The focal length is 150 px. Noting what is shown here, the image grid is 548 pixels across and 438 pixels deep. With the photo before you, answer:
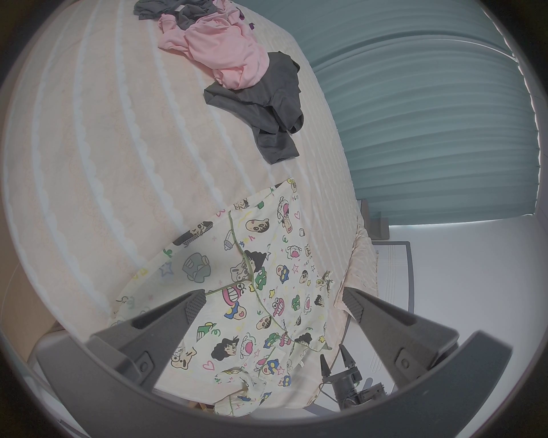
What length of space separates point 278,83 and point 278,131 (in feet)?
0.437

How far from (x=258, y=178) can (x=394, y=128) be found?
4.538 ft

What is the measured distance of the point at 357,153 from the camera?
1.212 m

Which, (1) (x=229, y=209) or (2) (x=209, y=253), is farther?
(1) (x=229, y=209)

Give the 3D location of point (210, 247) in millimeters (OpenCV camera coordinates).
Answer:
(-102, 46, 228)

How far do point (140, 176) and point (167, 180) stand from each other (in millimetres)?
39

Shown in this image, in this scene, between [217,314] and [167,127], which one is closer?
[167,127]

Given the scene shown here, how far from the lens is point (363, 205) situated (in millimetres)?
1455

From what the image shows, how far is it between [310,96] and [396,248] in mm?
1393

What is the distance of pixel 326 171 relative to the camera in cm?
64.2

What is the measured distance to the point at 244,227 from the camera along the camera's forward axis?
0.893ft

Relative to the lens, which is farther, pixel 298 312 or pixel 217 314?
pixel 298 312

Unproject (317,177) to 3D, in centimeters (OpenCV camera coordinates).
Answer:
(16.9, -16.1, 54.6)

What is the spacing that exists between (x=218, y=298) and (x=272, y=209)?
208 millimetres

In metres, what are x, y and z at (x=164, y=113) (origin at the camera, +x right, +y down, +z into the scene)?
(-0.173, -0.167, 0.169)

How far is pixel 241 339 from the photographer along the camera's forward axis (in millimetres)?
247

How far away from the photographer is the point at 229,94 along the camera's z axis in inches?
9.26

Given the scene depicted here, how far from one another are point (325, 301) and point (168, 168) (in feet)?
1.995

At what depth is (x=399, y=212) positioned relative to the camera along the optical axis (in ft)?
4.330

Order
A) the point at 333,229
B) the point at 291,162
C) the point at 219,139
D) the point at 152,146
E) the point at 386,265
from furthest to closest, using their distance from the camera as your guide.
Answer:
the point at 386,265 → the point at 333,229 → the point at 291,162 → the point at 219,139 → the point at 152,146

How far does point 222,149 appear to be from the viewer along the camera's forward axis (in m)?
0.252

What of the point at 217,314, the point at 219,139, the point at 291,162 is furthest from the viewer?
the point at 291,162

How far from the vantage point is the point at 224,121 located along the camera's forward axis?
10.08 inches
